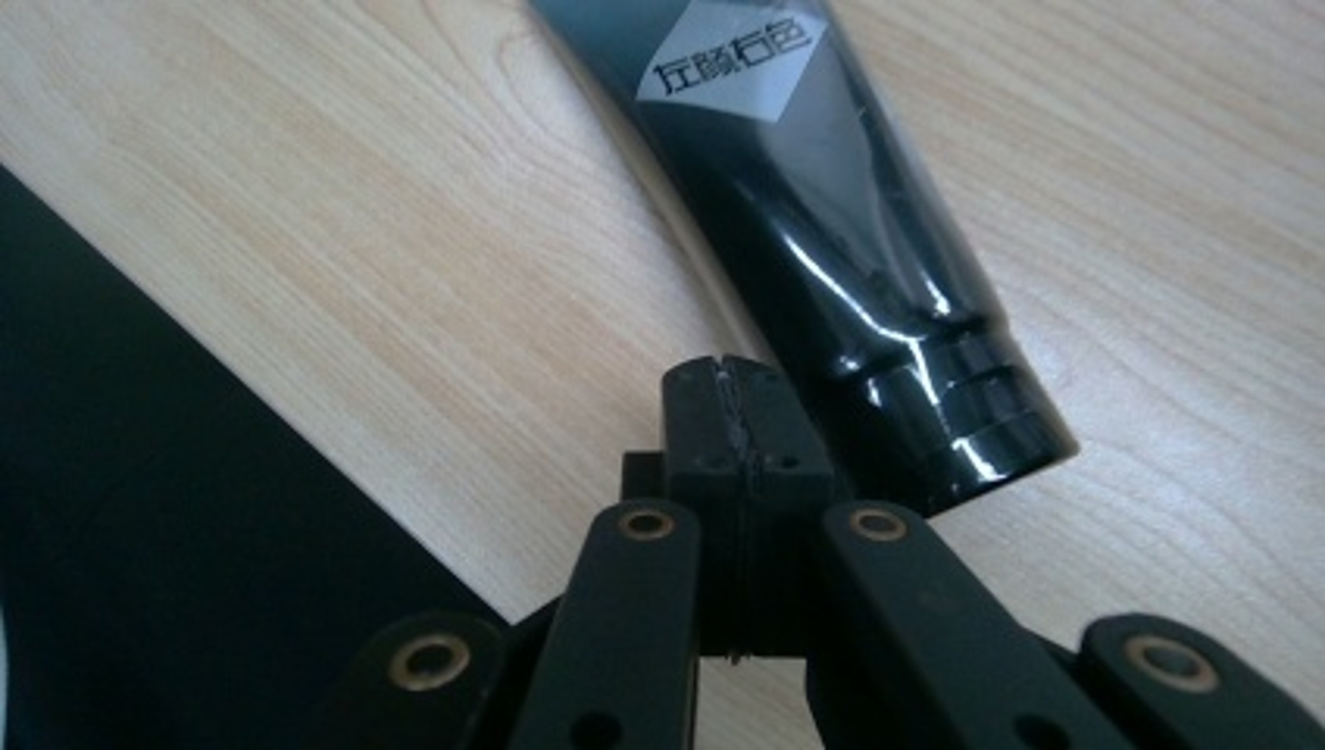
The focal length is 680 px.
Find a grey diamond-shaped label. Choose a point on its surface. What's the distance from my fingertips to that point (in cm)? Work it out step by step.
Where the fingertips would meet: pixel (715, 414), depth: about 11.2 cm
Grey diamond-shaped label: pixel (739, 48), depth: about 12.9 cm
Forward = object depth - fingertip depth = 12.9 - 11.2 = 1.7 cm
Right of the fingertips: about 0.6 cm
Down from the fingertips: about -6.9 cm
Straight-line distance = sqrt(forward^2 + right^2 + down^2) = sqrt(1.7^2 + 0.6^2 + (-6.9)^2) = 7.1 cm
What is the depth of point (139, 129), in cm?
17.2
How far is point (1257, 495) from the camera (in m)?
0.12
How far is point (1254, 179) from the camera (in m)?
0.13
